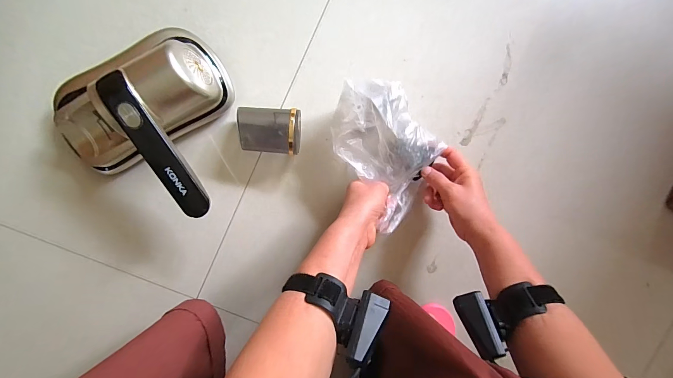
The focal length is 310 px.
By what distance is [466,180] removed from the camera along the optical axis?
1.368ft

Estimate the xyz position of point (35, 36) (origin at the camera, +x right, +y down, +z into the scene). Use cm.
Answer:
(-41.1, -20.8, 42.4)

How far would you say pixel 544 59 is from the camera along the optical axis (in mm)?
504

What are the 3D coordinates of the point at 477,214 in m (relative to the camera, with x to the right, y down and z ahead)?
(0.176, 0.032, 0.390)

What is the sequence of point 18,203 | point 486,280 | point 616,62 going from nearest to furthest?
point 486,280 → point 18,203 → point 616,62

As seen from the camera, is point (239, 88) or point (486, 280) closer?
point (486, 280)

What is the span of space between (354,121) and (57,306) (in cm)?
53.5

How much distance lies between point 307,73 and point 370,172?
18.3 cm

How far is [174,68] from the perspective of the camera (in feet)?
1.178

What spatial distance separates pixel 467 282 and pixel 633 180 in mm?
340

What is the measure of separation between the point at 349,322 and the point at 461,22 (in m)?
0.459

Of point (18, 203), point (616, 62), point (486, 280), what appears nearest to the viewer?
point (486, 280)

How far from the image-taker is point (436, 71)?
48.4 cm

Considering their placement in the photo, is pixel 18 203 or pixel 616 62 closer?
pixel 18 203

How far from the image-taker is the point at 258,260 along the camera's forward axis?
1.613 ft

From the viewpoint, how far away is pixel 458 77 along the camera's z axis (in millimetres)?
488

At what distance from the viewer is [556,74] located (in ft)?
1.670

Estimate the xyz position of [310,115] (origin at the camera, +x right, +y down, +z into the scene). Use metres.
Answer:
(-0.040, -0.111, 0.473)

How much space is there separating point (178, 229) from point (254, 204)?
4.71 inches

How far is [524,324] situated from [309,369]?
0.227 m

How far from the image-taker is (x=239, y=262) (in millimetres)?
491

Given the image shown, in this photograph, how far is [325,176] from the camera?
0.492m
